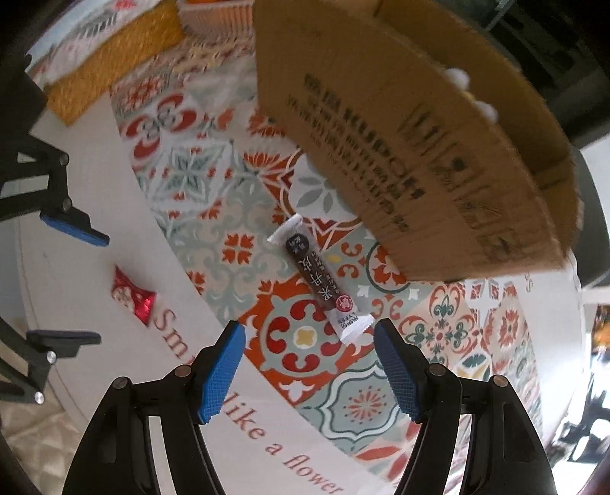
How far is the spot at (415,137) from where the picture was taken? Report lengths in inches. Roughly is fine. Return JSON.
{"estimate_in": 4}
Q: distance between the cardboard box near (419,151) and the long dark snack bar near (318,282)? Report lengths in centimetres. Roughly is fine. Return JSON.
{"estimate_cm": 12}
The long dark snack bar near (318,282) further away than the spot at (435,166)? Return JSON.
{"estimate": true}
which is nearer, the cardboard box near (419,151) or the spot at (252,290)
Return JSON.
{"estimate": "cardboard box near (419,151)"}
